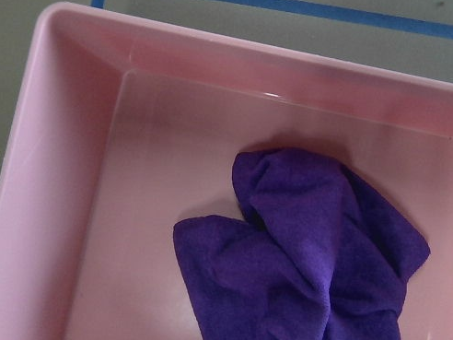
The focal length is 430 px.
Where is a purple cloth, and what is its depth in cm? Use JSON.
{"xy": [309, 281], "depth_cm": 26.4}
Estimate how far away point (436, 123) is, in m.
0.297
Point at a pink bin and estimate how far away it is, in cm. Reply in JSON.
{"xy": [87, 160], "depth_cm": 30.5}
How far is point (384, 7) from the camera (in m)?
0.327
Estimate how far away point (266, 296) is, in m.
0.274
